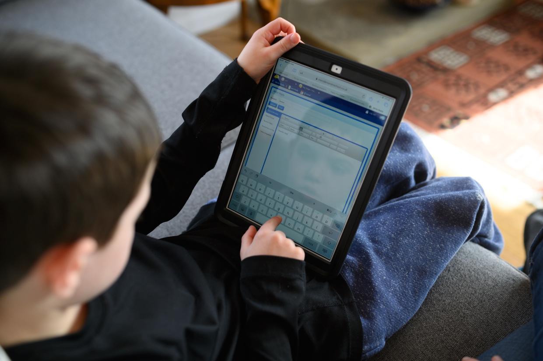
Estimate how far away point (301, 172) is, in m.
0.628
